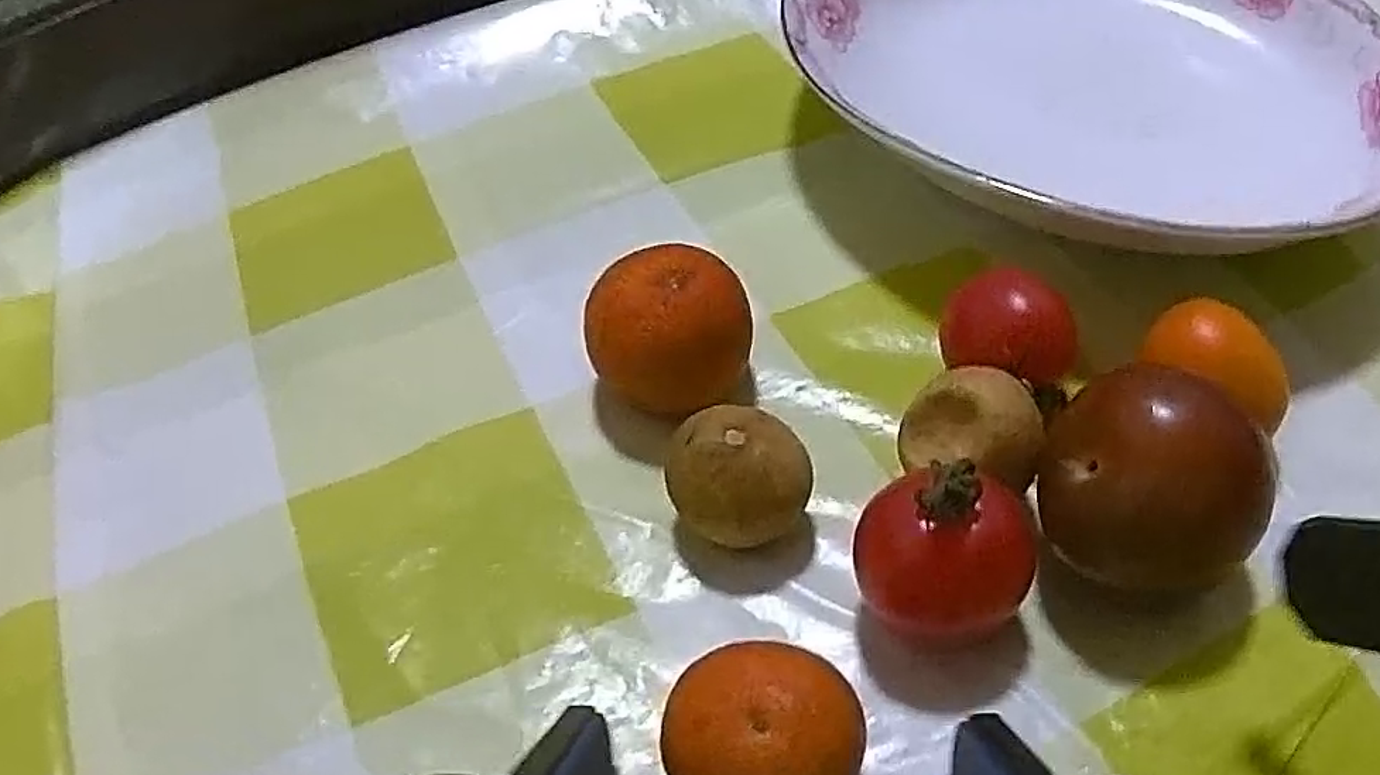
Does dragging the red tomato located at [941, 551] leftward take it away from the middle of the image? no
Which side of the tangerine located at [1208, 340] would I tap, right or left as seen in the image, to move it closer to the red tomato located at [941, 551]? right
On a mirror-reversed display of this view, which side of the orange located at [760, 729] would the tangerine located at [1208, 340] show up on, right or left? left
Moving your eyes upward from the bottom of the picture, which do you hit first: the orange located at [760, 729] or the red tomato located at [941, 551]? the orange
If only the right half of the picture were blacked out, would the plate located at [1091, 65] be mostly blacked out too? yes
